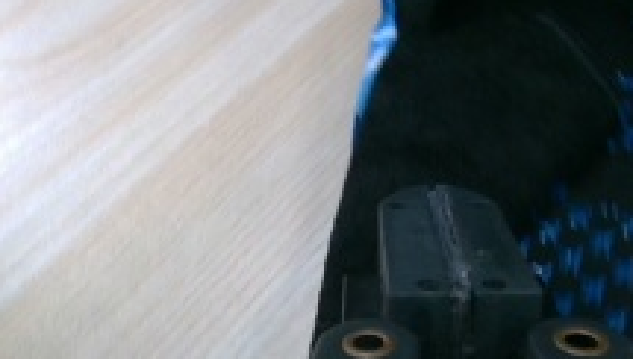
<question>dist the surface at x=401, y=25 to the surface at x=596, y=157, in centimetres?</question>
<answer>Best guess: 4 centimetres.</answer>
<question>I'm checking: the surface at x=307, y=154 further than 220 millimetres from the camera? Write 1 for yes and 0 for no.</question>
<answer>0</answer>
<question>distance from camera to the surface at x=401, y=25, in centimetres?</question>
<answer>Close to 12 centimetres.</answer>
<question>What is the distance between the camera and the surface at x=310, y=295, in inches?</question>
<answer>Somewhere near 5 inches.</answer>
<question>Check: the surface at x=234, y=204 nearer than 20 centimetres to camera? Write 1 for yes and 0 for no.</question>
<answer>1</answer>
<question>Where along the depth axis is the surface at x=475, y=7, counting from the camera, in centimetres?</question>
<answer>I'd estimate 13 centimetres.</answer>
